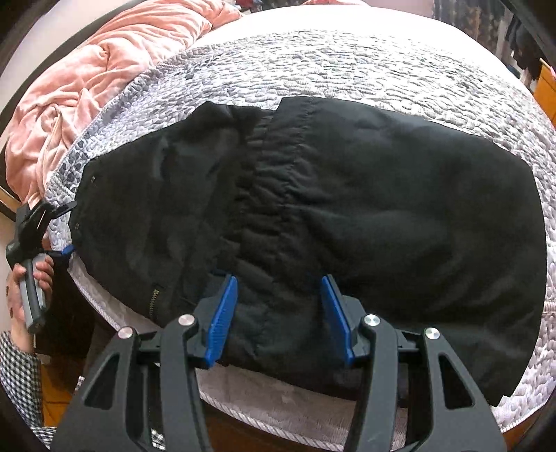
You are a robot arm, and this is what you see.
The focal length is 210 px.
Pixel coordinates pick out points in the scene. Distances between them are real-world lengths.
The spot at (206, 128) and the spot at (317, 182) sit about 13.1 cm from each other.
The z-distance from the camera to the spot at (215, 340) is 7.2 cm.
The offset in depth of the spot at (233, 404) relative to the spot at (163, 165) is -4.6 cm.
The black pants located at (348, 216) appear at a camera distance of 12.6 cm.
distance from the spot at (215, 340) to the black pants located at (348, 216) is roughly 10.0 cm
